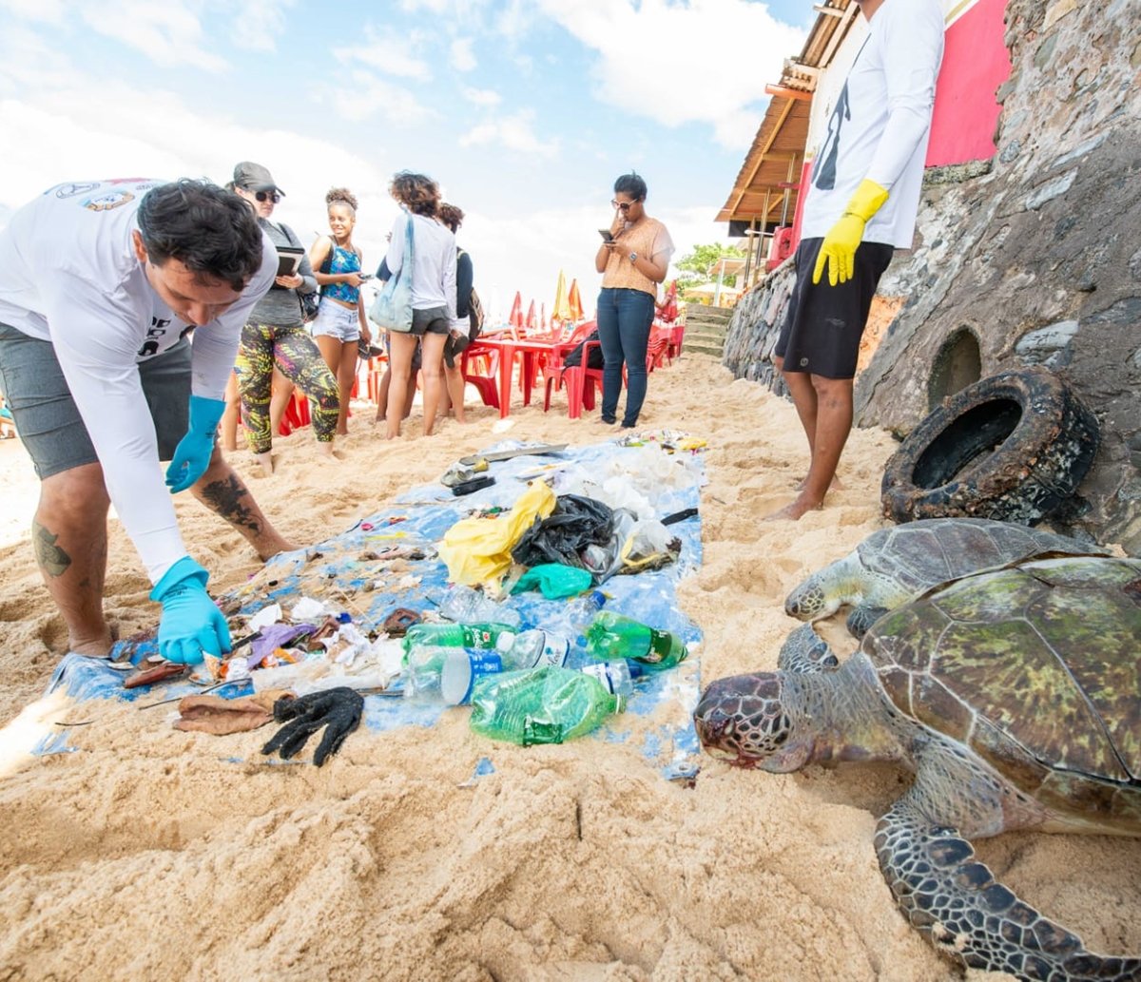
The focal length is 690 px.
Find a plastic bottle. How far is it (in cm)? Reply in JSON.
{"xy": [540, 705], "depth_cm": 117.1}
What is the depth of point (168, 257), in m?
1.20
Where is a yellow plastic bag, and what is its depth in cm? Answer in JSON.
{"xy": [492, 538], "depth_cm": 169.6}
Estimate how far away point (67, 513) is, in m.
1.35
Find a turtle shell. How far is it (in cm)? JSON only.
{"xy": [954, 549], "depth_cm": 132.8}
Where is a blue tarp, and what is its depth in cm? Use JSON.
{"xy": [429, 583], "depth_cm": 169.8}
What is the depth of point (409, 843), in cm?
96.6
